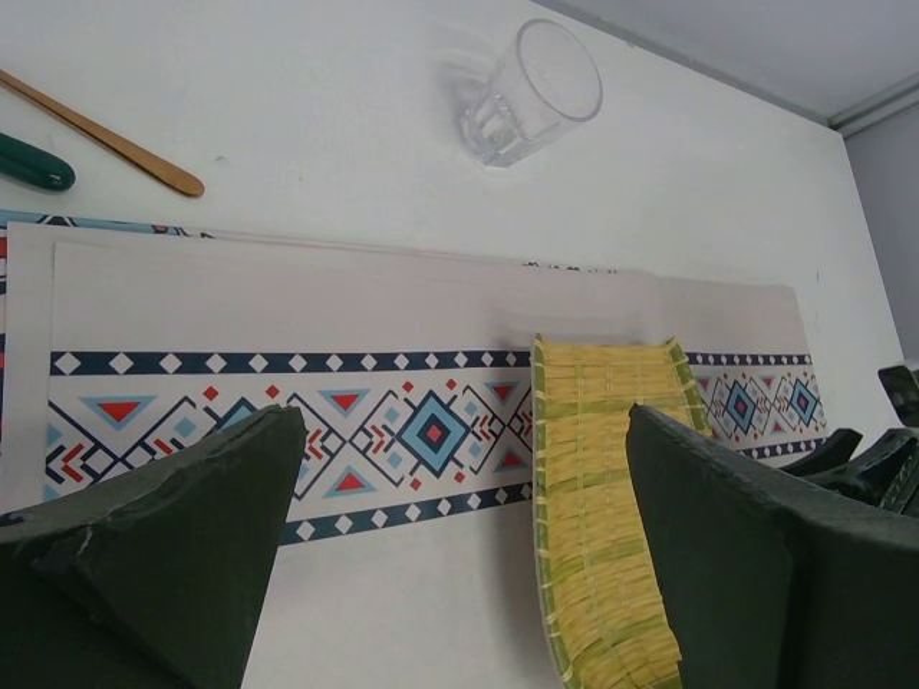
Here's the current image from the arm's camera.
Along where the gripper points, the separation between its tips and the wooden stick is 5.7 inches.
The TCP must translate sideways to align with the teal handle, by 6.9 inches left.
To center on the wooden stick, the arm must translate left.
Looking through the camera, the teal handle is about 8.7 inches away.
